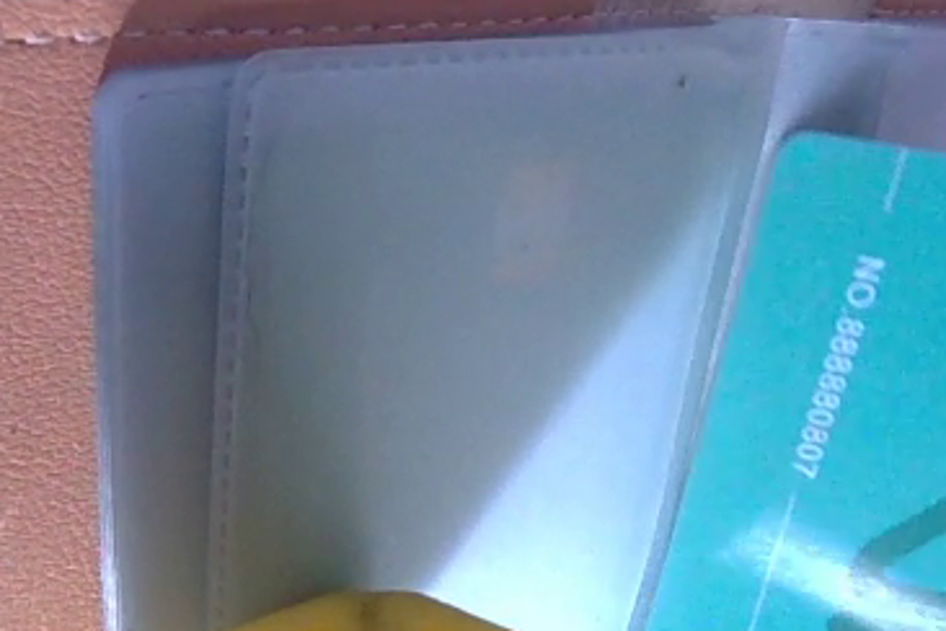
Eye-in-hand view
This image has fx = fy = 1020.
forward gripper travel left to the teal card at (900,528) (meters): 0.011
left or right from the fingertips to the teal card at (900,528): right
